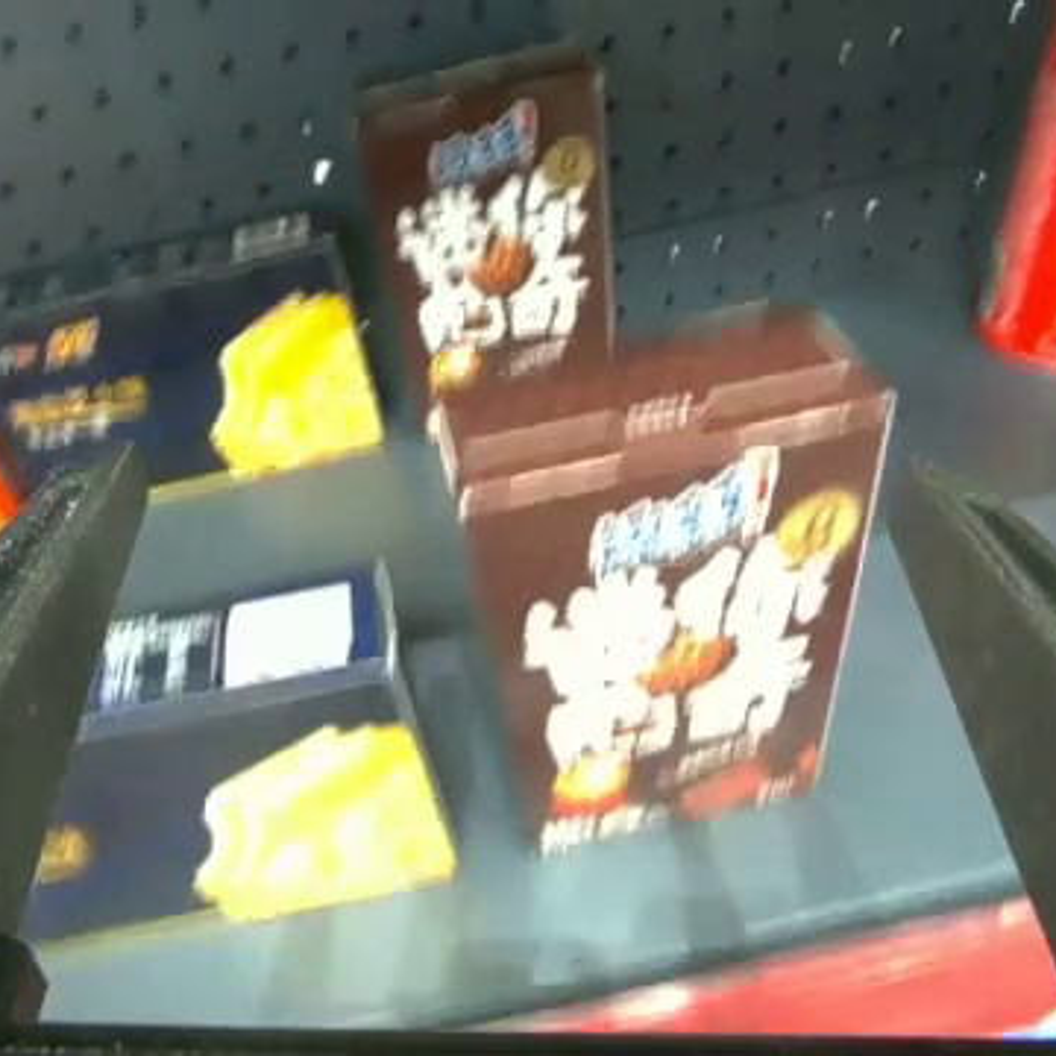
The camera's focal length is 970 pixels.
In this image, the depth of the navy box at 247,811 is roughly 10.0 inches.
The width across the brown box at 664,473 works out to 3.5 inches.
